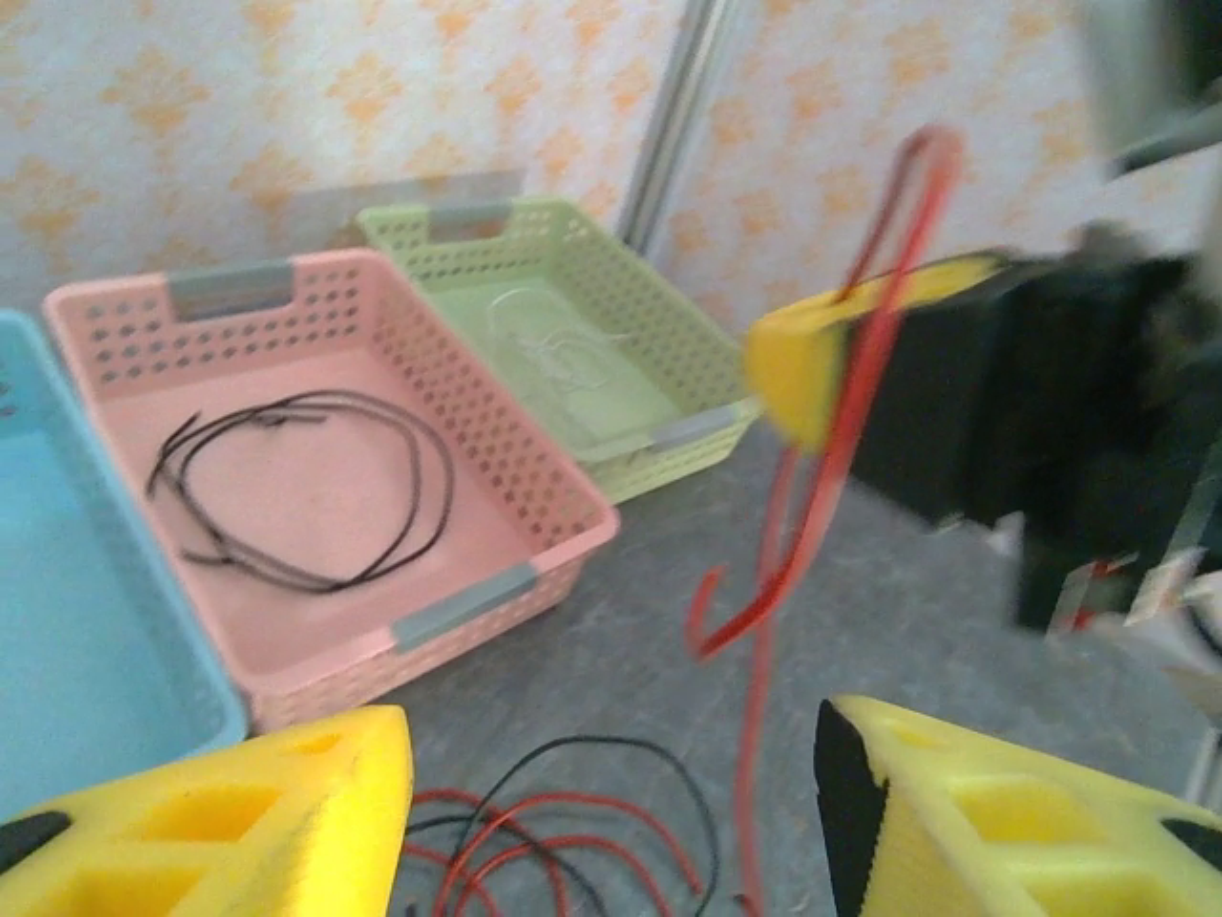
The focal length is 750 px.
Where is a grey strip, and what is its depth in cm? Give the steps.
Location: (510, 583)
Edges: (395, 640), (536, 570)
Apparent size = sqrt((536 - 395)**2 + (640 - 570)**2) = 157 px
True size ~ 7.7 cm
Distance = focal length * true size / apparent size = 750 * 7.7 / 157 = 36.8 cm
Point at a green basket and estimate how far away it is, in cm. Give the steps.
Location: (621, 367)
Edges: (470, 204), (713, 463)
Apparent size = sqrt((713 - 470)**2 + (463 - 204)**2) = 355 px
True size ~ 29.9 cm
Distance = focal length * true size / apparent size = 750 * 29.9 / 355 = 63.2 cm
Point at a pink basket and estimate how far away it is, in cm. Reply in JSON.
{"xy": [163, 348], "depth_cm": 48.0}
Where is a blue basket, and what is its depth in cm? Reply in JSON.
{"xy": [117, 688], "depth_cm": 35.9}
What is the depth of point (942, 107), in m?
0.616
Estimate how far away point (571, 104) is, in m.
0.696
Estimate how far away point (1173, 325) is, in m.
0.136
